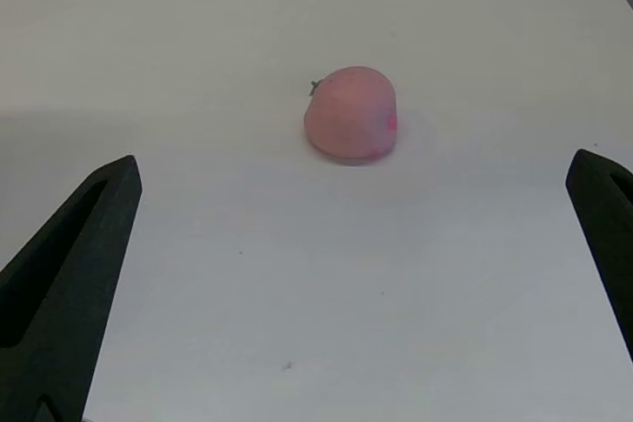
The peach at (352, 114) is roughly 2.3 in across.
